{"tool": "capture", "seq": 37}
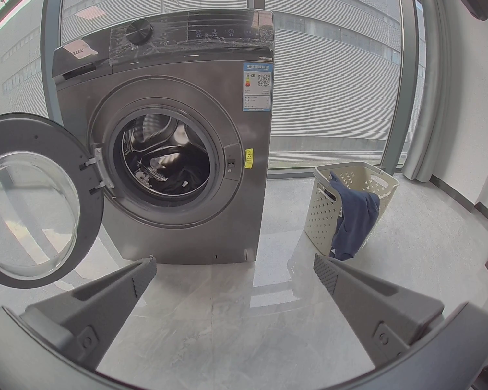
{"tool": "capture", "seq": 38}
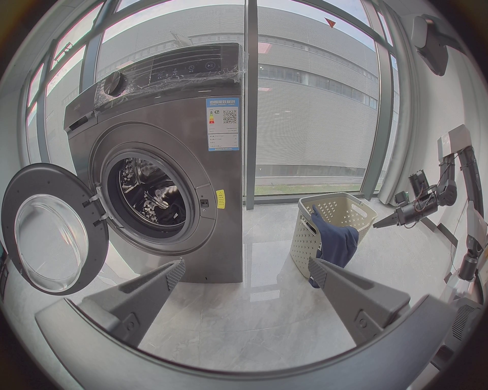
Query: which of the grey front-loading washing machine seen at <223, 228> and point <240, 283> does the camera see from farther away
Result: The farther one is point <240, 283>.
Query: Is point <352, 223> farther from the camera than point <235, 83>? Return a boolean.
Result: true
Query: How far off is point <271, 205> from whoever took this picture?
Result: Close to 1200 mm.
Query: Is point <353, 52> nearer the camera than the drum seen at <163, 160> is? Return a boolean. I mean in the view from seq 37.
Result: false
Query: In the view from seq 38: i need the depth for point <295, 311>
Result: Roughly 430 mm from the viewpoint.
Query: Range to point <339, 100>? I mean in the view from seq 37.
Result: Roughly 1120 mm.
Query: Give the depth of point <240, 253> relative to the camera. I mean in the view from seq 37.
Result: 651 mm, roughly.
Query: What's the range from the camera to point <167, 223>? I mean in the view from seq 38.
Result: 495 mm, roughly.
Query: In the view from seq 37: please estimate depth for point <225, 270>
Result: 675 mm from the camera.
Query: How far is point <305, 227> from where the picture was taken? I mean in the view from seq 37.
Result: Roughly 842 mm.
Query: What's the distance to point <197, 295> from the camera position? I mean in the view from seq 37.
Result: I'd estimate 578 mm.
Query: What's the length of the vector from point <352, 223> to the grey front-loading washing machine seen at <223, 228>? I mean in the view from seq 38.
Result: Straight line: 720 mm.
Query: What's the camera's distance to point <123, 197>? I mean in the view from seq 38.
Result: The depth is 388 mm.
